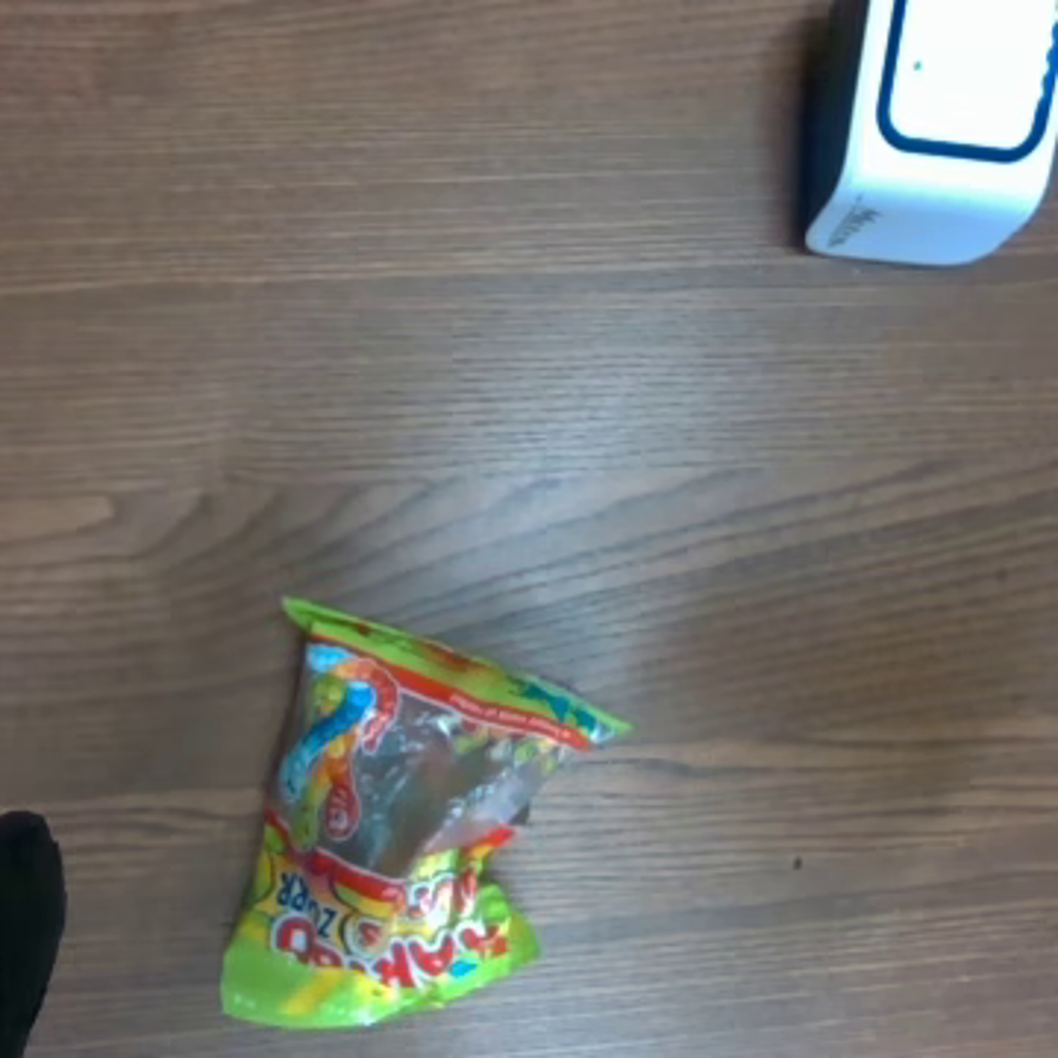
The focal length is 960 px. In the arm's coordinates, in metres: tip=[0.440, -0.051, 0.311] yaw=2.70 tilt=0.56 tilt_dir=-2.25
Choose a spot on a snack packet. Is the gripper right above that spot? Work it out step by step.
Snack packet: at (433, 736)
Spot straight below the gripper: (441, 675)
Error right in the image ≈ -0.004 m
Error up in the image ≈ -0.023 m
Image right, in the arm's axes = (cos(yaw), sin(yaw)) = (cos(2.70), sin(2.70)) = (-0.904, 0.427)
Image up, in the arm's axes = (-sin(yaw), cos(yaw)) = (-0.427, -0.904)
Move = error right × image right + error up × image up = -0.004 × (-0.904, 0.427) + (-0.023) × (-0.427, -0.904) = (0.013, 0.019) m
Target = tip + move = (0.440, -0.051) + (0.013, 0.019) = (0.453, -0.032) m
Distance to move = √(0.013² + 0.019²) = 0.023 m
Lined up (within 0.02 m)? 0.023 ≥ 0.02, so no
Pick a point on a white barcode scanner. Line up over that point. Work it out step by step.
White barcode scanner: at (941, 89)
Spot straight below the gripper: (441, 675)
Error right in the image ≈ 0.190 m
Error up in the image ≈ 0.234 m
Image right, in the arm's axes = (cos(yaw), sin(yaw)) = (cos(2.70), sin(2.70)) = (-0.904, 0.427)
Image up, in the arm's axes = (-sin(yaw), cos(yaw)) = (-0.427, -0.904)
Move = error right × image right + error up × image up = 0.190 × (-0.904, 0.427) + 0.234 × (-0.427, -0.904) = (-0.272, -0.130) m
Target = tip + move = (0.440, -0.051) + (-0.272, -0.130) = (0.168, -0.181) m
Distance to move = √((-0.272)² + (-0.130)²) = 0.301 m
Already lined up (within 0.02 m)? 0.301 ≥ 0.02, so no
